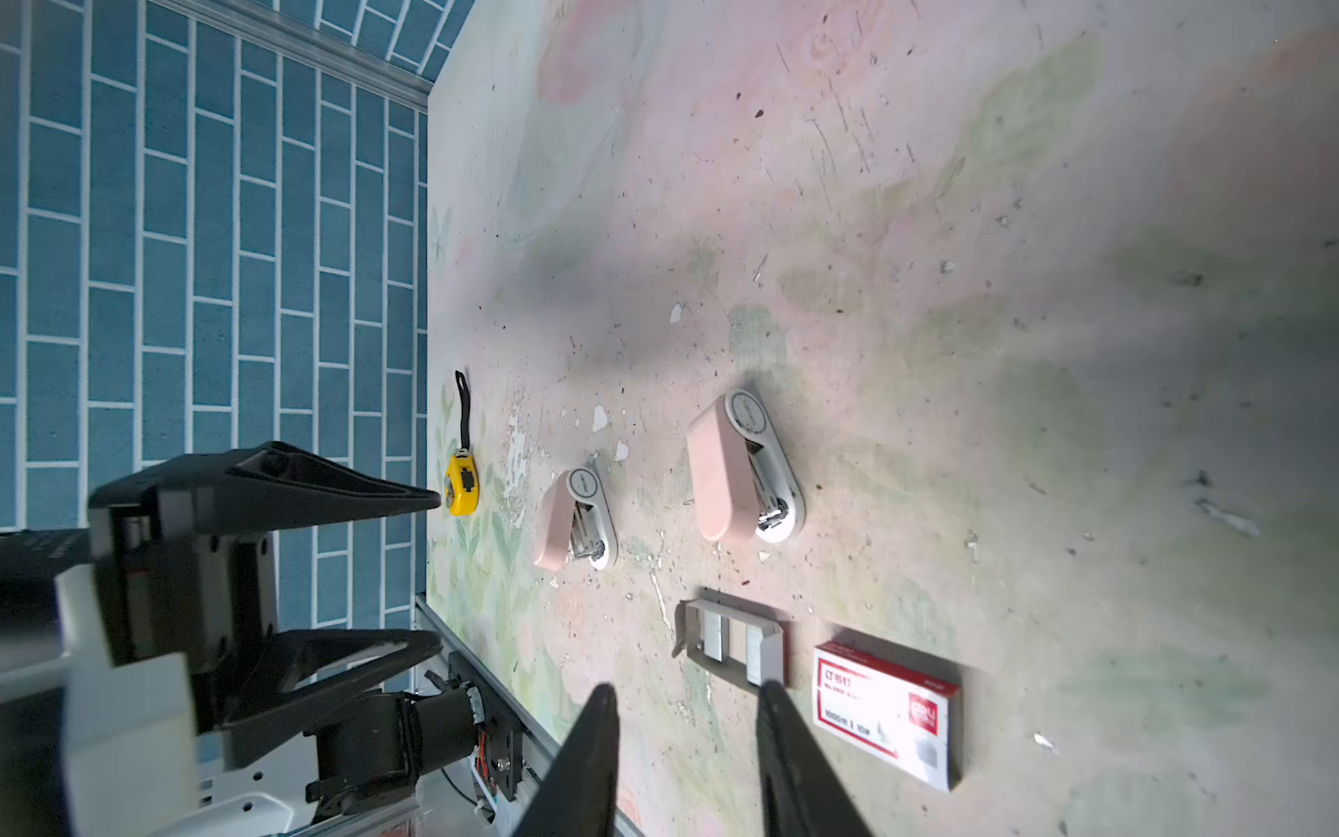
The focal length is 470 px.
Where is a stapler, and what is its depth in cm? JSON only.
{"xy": [746, 489], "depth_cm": 19.3}
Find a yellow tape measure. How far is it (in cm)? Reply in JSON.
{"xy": [462, 475], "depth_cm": 52.0}
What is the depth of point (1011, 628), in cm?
15.2
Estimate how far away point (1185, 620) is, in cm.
12.3
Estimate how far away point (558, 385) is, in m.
0.385
